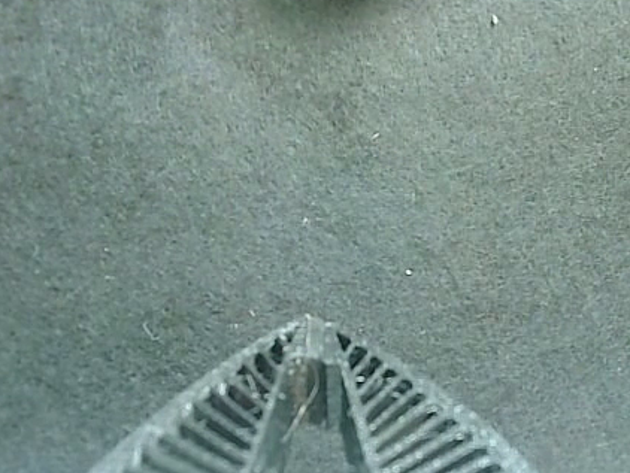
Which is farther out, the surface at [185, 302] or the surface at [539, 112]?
The surface at [539, 112].
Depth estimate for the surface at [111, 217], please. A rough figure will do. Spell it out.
One hundred sixty-one millimetres.
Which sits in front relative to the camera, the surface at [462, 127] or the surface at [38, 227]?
The surface at [38, 227].
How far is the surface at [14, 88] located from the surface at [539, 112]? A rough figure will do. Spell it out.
One hundred thirty-six millimetres.
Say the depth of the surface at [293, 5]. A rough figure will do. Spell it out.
One hundred eighty-four millimetres.
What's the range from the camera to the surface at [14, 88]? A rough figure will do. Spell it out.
One hundred sixty-six millimetres.
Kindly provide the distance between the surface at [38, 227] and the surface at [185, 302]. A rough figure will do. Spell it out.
Thirty-seven millimetres.
